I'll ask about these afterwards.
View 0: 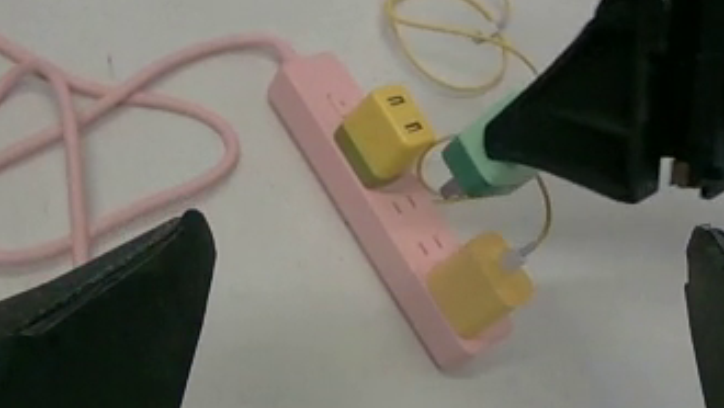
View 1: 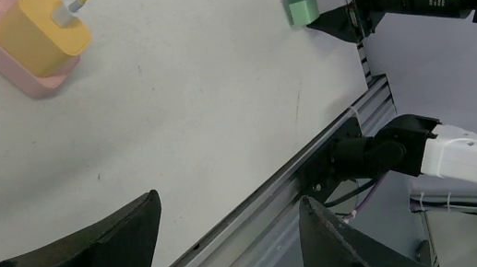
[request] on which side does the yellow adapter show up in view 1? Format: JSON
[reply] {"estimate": "left"}
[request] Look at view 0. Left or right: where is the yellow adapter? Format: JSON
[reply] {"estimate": "right"}
